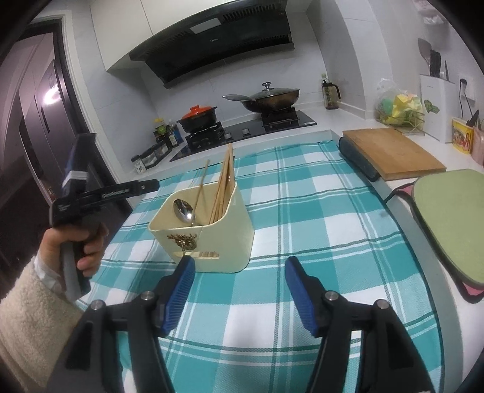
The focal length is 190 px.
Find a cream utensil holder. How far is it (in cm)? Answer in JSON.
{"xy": [224, 239], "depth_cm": 28.0}
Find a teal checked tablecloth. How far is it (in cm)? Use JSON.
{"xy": [302, 212], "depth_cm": 40.1}
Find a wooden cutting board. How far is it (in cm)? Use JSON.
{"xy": [390, 151], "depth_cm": 33.8}
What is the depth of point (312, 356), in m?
0.17
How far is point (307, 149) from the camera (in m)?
0.65
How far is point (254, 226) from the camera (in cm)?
41.6
